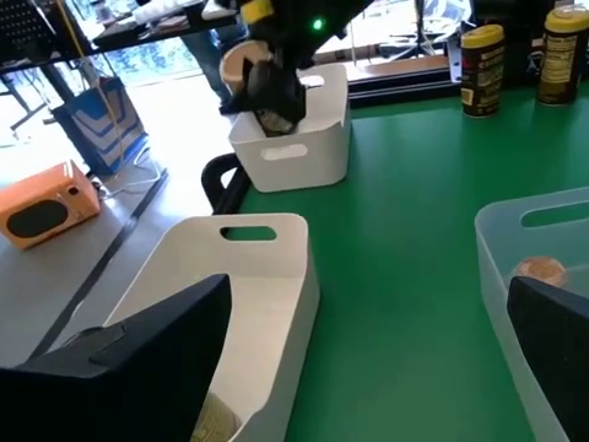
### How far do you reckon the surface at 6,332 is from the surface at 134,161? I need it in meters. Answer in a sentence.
The surface at 6,332 and the surface at 134,161 sit about 1.267 m from each other.

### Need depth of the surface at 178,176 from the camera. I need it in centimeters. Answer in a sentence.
Along the camera's viewing axis, the surface at 178,176 is 238.8 cm out.

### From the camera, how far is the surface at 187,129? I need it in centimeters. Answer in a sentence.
The surface at 187,129 appears at a camera distance of 286.8 cm.

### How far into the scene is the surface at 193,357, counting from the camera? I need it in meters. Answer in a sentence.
Along the camera's viewing axis, the surface at 193,357 is 0.085 m out.

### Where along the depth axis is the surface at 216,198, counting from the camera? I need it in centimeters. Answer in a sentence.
In this image, the depth of the surface at 216,198 is roughly 54.9 cm.

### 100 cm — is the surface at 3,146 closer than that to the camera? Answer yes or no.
no

